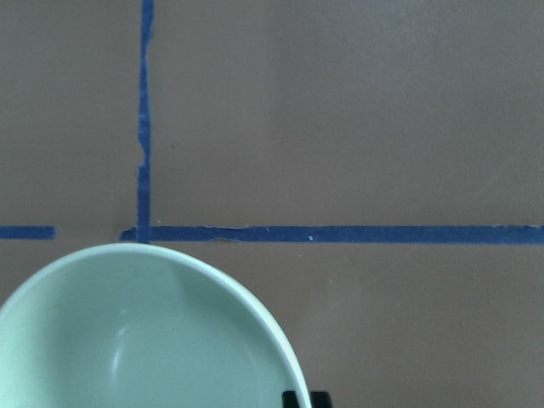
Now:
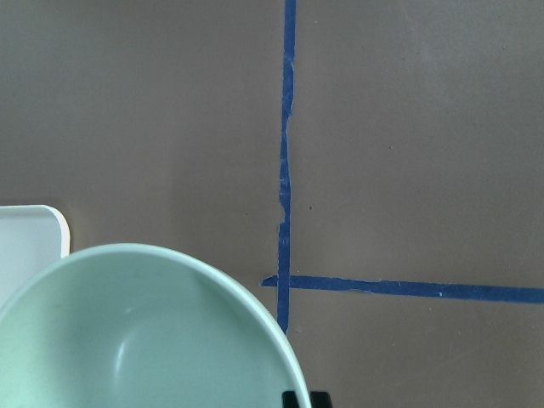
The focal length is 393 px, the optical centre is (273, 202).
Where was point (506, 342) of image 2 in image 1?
[378, 288]
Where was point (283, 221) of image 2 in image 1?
[142, 164]
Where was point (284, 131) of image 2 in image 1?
[143, 58]
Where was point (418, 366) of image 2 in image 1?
[287, 321]
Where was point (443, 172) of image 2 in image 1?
[315, 99]
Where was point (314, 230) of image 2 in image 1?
[177, 173]
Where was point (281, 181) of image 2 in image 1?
[140, 116]
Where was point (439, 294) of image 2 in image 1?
[310, 238]
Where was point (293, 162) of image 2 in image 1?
[154, 94]
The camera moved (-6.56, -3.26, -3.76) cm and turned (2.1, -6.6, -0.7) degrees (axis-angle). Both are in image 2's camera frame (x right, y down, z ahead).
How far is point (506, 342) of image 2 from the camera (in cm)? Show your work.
Same point in image 1: (378, 288)
Lens distortion: small
Without the rotation = (378, 288) rotated by (-2.1, 6.6, 0.7) degrees = (428, 309)
Parallax in x = 428 - 506 = -78 px
Pixels from centre = 428 - 273 = 155 px
Depth = (focal length * move right - pixels from centre * move ahead) / parallax = (393 * (-6.56) - 155 * (-3.76)) / (-78) = (-2578.08 - (-582.8)) / (-78) = -1995.28 / (-78) = 25.6 cm
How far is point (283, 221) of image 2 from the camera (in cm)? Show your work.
Same point in image 1: (142, 164)
Lens distortion: small
Without the rotation = (142, 164) rotated by (-2.1, 6.6, 0.7) degrees = (191, 178)
Parallax in x = 191 - 283 = -92 px
Pixels from centre = 191 - 273 = -82 px
Depth = (focal length * move right - pixels from centre * move ahead) / parallax = (393 * (-6.56) - (-82) * (-3.76)) / (-92) = (-2578.08 - 308.32) / (-92) = -2886.4 / (-92) = 31.4 cm
